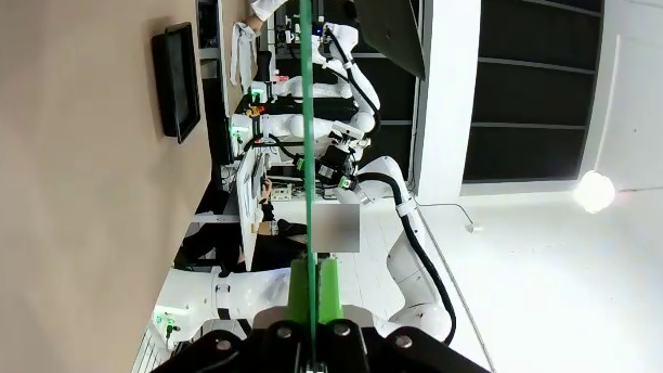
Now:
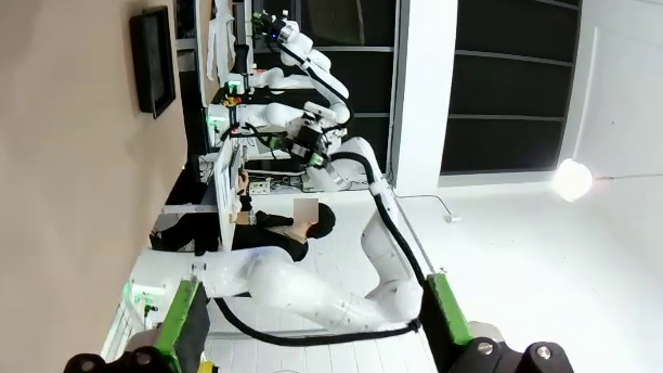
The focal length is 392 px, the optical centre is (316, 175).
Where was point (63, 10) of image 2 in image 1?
[79, 35]
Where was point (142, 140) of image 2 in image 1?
[166, 164]
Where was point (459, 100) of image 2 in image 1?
[482, 108]
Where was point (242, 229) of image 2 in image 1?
[263, 239]
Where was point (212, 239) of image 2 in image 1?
[234, 248]
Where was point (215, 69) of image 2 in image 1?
[238, 75]
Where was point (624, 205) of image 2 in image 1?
[645, 215]
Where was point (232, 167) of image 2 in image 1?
[254, 176]
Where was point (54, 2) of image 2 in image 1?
[69, 28]
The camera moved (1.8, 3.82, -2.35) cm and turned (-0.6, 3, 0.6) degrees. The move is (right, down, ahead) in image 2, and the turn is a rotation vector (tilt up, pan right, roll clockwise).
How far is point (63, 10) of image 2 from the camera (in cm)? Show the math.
Same point in image 1: (79, 35)
Lens distortion: too large to triangulate
Estimated depth ≈ 34.5 cm
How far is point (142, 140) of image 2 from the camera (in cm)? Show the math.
Same point in image 1: (166, 164)
Lens distortion: too large to triangulate
Estimated depth ≈ 62.8 cm
